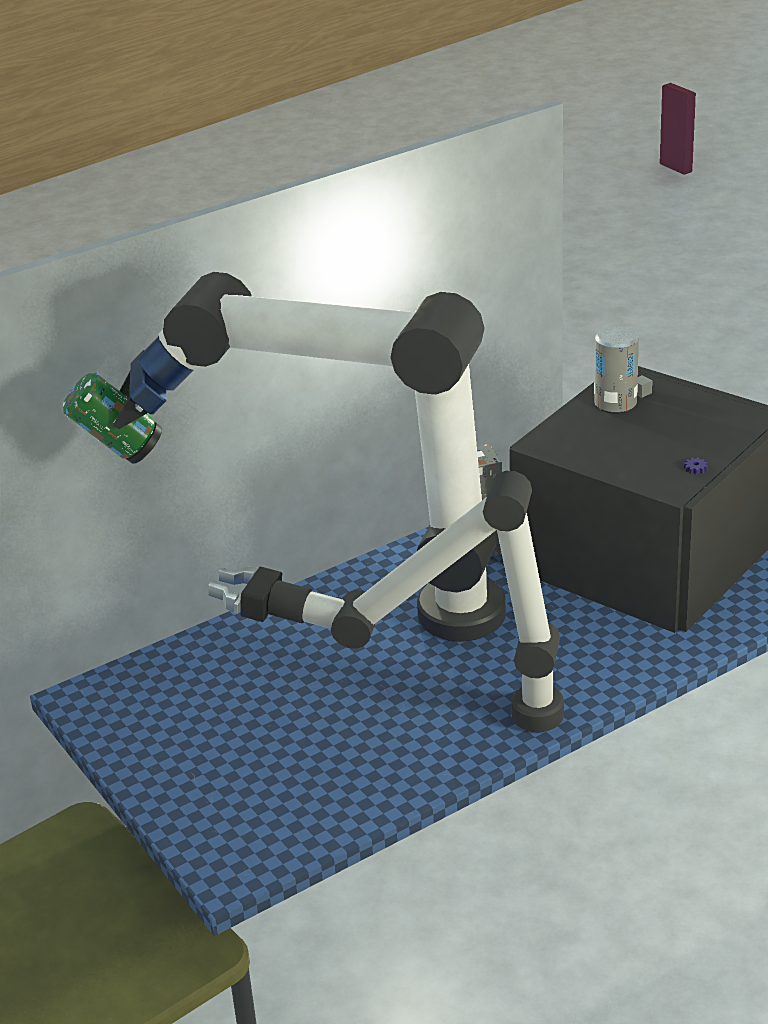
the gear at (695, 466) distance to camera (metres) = 2.60
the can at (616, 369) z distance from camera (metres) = 2.70
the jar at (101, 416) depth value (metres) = 2.66
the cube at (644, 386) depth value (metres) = 2.78
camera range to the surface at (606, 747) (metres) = 3.41
